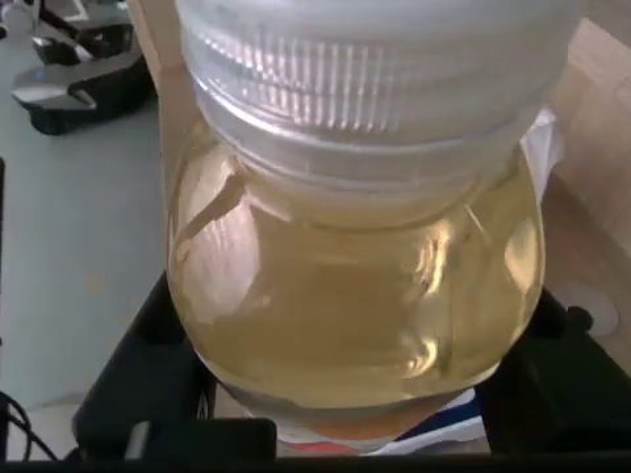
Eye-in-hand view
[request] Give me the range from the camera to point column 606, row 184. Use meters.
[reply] 0.45 metres.
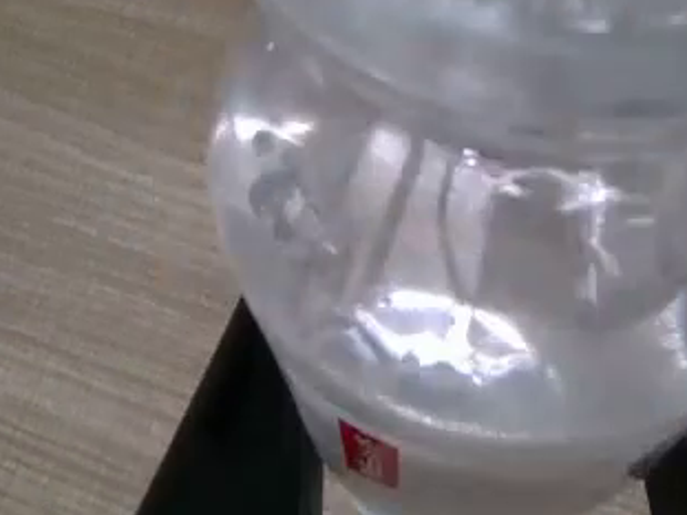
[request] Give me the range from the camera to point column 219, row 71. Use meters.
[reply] 0.28 metres.
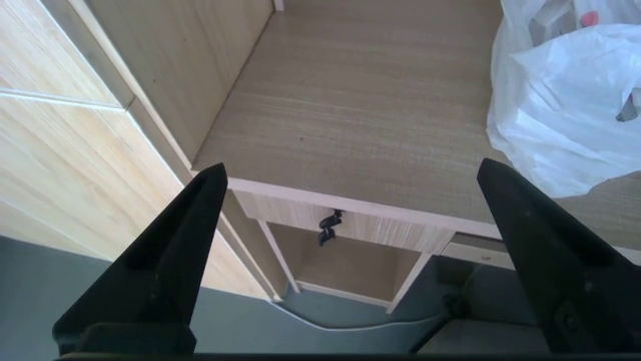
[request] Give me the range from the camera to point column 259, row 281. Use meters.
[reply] 0.75 metres.
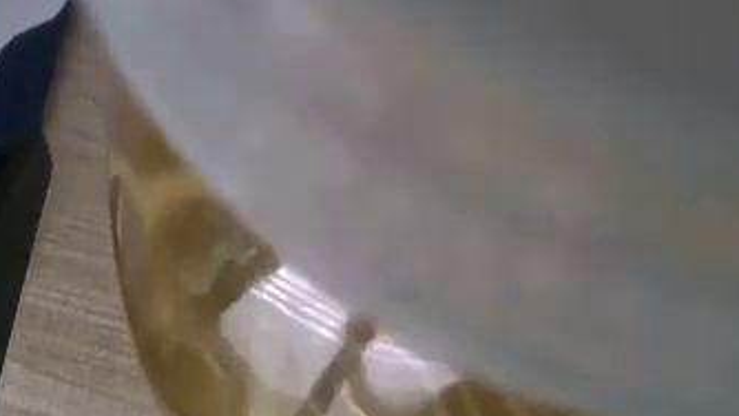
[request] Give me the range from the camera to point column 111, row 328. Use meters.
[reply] 0.20 metres.
